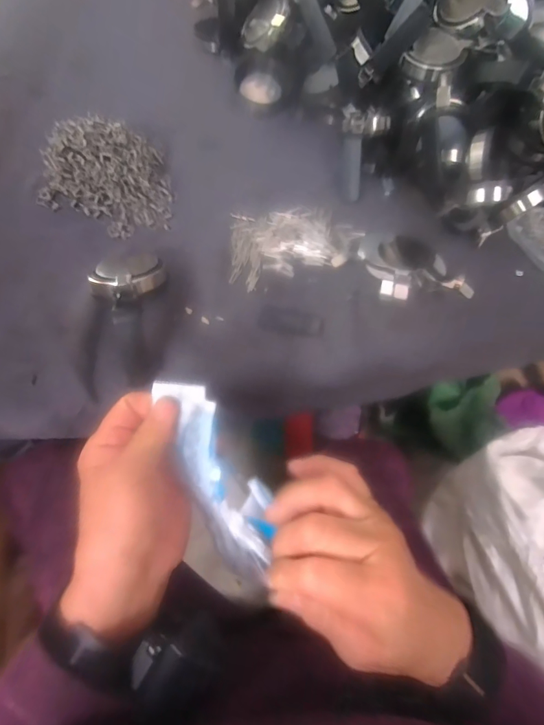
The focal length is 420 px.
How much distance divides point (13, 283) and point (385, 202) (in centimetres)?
40.7

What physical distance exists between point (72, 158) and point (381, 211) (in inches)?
13.37

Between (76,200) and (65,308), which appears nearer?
(65,308)

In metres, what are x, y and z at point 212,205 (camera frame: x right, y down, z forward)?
(-0.068, -0.178, 0.479)

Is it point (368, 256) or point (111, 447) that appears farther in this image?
point (368, 256)

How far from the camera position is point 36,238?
45.0cm

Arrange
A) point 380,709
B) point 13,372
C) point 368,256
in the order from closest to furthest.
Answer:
point 380,709
point 13,372
point 368,256

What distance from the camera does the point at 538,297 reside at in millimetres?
440

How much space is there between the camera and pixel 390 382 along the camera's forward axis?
1.348 ft

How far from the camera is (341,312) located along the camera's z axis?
0.416m

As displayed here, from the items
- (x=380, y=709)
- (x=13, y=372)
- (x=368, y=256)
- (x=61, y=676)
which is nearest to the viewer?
(x=61, y=676)

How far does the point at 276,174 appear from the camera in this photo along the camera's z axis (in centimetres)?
51.0

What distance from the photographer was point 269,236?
18.10 inches

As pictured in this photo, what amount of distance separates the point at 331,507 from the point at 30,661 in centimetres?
18.0

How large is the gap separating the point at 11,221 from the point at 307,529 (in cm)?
45.3

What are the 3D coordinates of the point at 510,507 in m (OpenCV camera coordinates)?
(0.297, 0.182, 0.528)

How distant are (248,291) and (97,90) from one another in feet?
1.218

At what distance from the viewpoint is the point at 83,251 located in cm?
44.0

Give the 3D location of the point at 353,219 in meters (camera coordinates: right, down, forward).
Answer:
(0.092, -0.161, 0.477)

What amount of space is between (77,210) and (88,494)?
344 mm

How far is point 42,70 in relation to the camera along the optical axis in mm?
565

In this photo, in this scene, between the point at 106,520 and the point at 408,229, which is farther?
the point at 408,229

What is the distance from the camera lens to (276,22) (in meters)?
0.501
